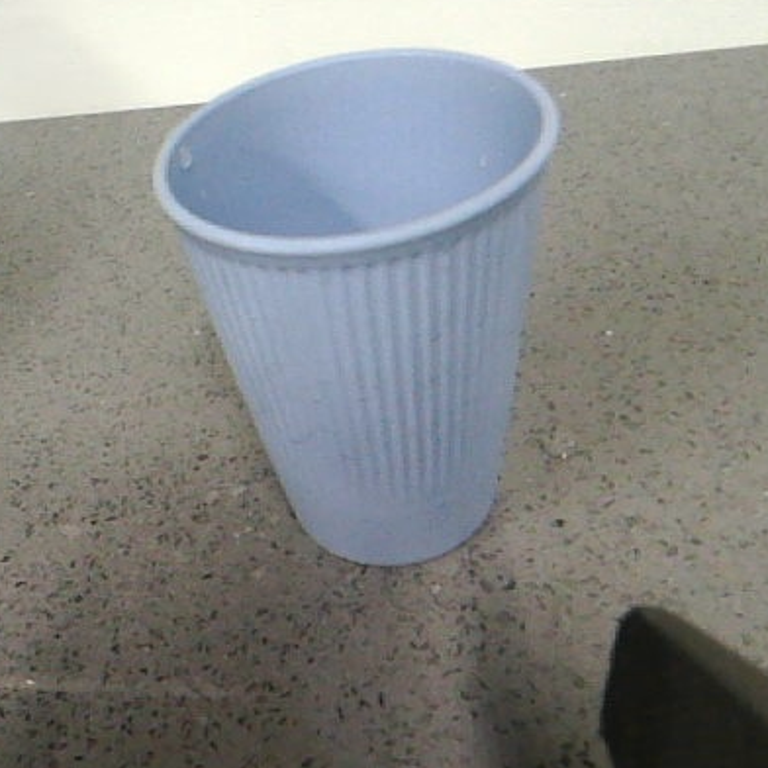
Check whether the width of the light-blue ribbed cup is under 0.04 meters.
nope
i need the depth for the light-blue ribbed cup
[meters]
Around 0.242 meters.
What would a ruler say the light-blue ribbed cup is, lengthwise? [meters]
Roughly 0.112 meters at its longest.
